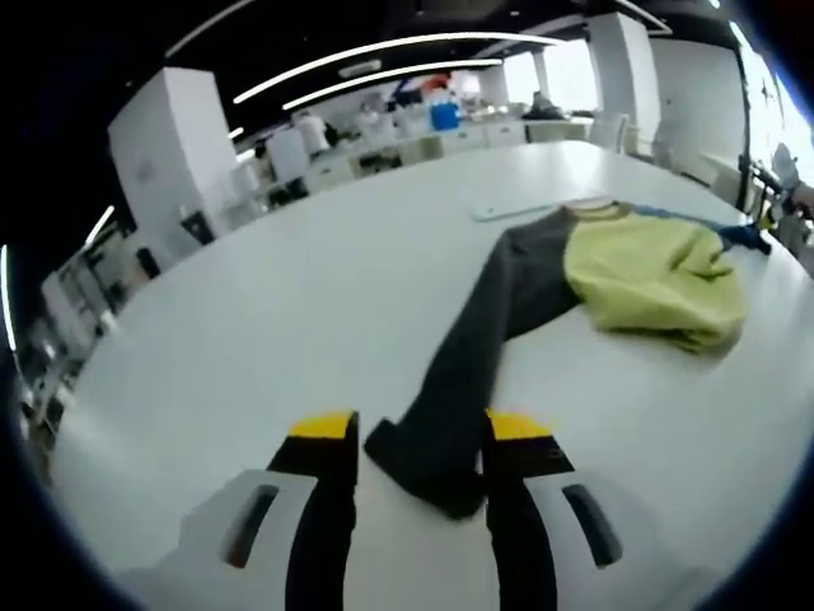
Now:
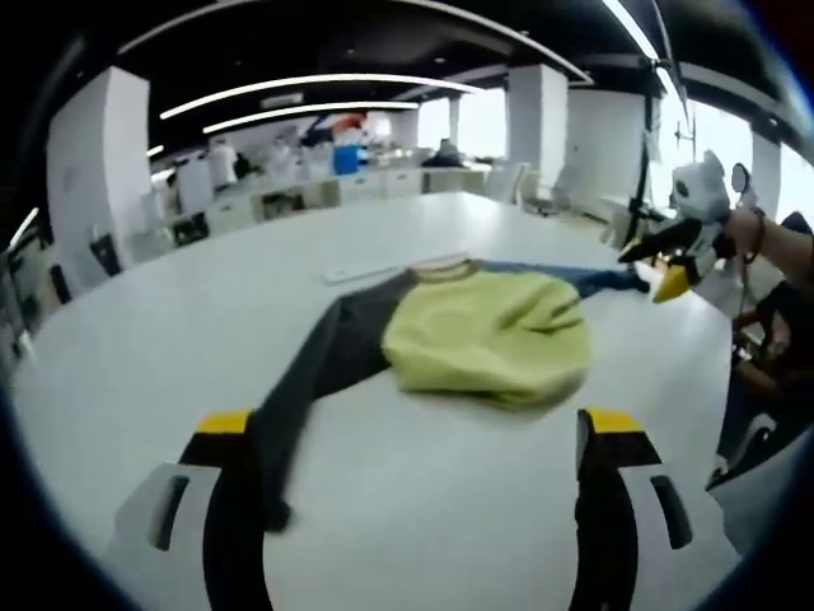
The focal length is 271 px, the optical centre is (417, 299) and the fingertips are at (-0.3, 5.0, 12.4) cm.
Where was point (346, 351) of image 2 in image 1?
[526, 288]
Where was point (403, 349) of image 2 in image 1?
[598, 282]
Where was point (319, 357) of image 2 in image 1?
[503, 291]
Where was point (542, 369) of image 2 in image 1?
[720, 312]
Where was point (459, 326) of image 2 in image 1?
[637, 263]
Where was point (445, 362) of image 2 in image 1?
[642, 296]
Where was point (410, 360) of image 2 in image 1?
[608, 294]
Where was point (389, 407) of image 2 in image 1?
[588, 347]
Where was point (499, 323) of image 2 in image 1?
[670, 263]
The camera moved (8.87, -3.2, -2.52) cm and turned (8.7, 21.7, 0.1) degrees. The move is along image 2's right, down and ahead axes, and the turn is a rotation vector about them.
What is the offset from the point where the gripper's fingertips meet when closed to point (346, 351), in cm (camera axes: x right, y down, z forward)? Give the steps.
Match in image 1: (526, 288)
Lens distortion: too large to triangulate
Depth by eye: about 29.1 cm
Right of the camera: about -7.8 cm
Down from the camera: about 5.8 cm
From the fingertips = (right, down, depth) - fingertips = (-7.8, 5.8, 29.1) - (-0.3, 5.0, 12.4) = (-7.5, 0.8, 16.7) cm
Between the fingers? no
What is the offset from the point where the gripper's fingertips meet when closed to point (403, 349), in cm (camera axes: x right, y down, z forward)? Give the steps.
Match in image 1: (598, 282)
Lens distortion: too large to triangulate
Depth by eye: about 27.9 cm
Right of the camera = (x - centre x) * depth / focal length = (403 - 417) * 27.9 / 271 = -1.4 cm
Down from the camera = (y - centre y) * depth / focal length = (349 - 299) * 27.9 / 271 = 5.1 cm
From the fingertips = (right, down, depth) - fingertips = (-1.4, 5.1, 27.9) - (-0.3, 5.0, 12.4) = (-1.1, 0.1, 15.5) cm
Between the fingers? no
